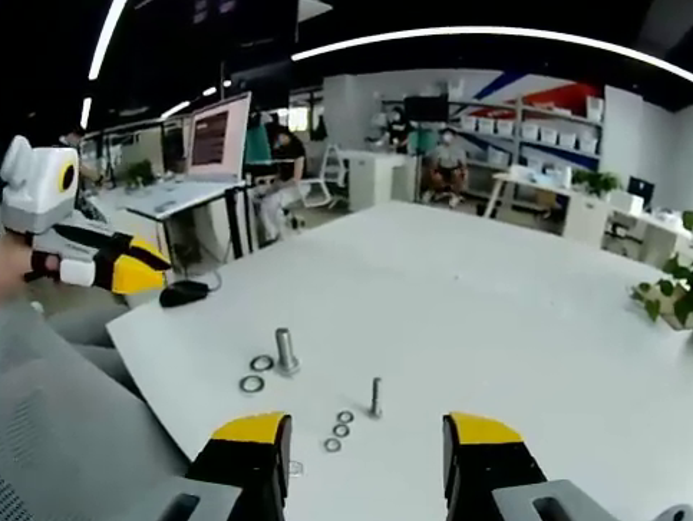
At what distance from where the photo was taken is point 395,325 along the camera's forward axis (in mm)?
488

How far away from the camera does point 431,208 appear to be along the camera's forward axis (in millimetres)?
1226

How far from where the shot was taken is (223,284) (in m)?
0.623

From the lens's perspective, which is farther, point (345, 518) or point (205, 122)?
point (205, 122)

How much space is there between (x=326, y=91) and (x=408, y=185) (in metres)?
3.676

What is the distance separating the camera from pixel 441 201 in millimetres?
4535

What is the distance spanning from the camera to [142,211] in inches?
25.01

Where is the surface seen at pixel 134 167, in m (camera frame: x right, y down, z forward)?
(-2.158, -0.988, 2.430)

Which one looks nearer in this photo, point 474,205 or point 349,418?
point 349,418

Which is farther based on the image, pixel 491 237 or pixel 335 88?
pixel 335 88

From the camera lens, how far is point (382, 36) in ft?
12.355

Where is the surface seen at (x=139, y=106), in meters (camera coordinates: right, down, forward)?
(-3.993, -3.047, 4.300)

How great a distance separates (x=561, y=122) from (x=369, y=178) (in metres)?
3.718

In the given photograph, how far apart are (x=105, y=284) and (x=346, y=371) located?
1.020 ft

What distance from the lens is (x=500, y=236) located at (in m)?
0.925

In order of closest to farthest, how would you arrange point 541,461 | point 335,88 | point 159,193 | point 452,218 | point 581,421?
point 541,461
point 581,421
point 159,193
point 452,218
point 335,88

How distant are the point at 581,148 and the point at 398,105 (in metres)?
3.667

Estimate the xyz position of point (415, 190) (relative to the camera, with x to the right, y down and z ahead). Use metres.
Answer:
(0.995, -1.035, 4.271)

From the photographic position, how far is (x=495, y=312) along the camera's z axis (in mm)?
511

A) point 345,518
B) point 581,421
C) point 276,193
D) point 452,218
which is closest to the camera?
point 345,518

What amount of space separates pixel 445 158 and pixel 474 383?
4.653 meters

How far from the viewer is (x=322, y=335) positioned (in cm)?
46.7

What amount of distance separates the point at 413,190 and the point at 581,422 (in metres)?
4.215
